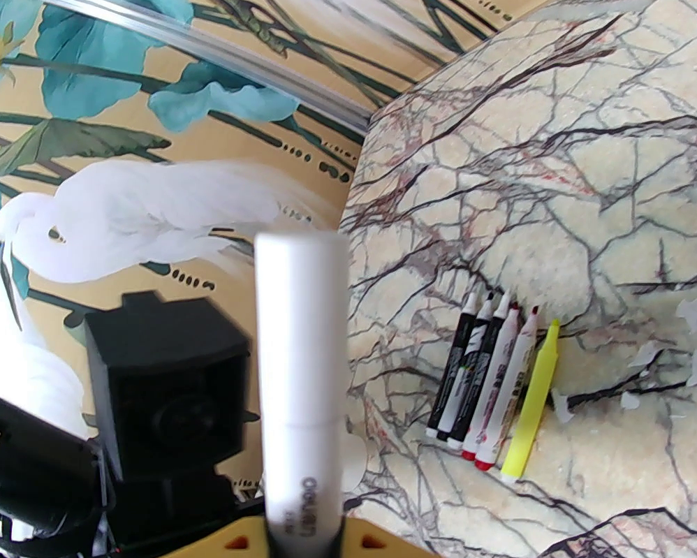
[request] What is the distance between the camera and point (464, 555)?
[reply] About 30.8 cm.
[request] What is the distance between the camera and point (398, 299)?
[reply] About 53.6 cm.
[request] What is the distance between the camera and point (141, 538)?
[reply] About 14.5 cm.
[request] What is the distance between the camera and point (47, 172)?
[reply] About 63.1 cm.
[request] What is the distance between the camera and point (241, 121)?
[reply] About 78.6 cm.
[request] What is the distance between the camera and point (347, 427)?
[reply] About 53.0 cm.
